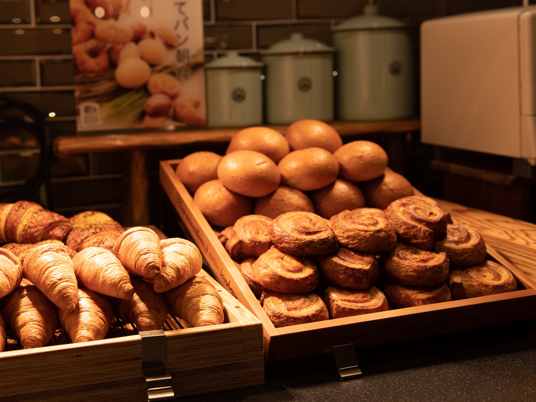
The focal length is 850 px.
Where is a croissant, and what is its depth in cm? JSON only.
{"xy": [18, 222], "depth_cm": 132.6}
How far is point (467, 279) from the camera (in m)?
1.228
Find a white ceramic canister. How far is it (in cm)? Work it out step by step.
Position in the image: (298, 81)
Edges: (297, 120), (300, 33)
Span in pixels = √((300 - 297)² + (120 - 33)²) = 87 px
Physical span ≈ 16.7 cm
Depth = focal length · physical span / span in pixels = 850 · 16.7 / 87 = 163.2 cm
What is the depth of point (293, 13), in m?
1.744
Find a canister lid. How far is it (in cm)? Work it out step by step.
Position in the image: (297, 46)
Edges: (261, 52), (334, 47)
Span in pixels = √((334 - 261)² + (52 - 47)²) = 73 px
Physical span ≈ 13.8 cm
Depth = focal length · physical span / span in pixels = 850 · 13.8 / 73 = 160.7 cm
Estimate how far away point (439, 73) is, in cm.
158.8
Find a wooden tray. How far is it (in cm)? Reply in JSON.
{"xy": [64, 363], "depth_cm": 101.7}
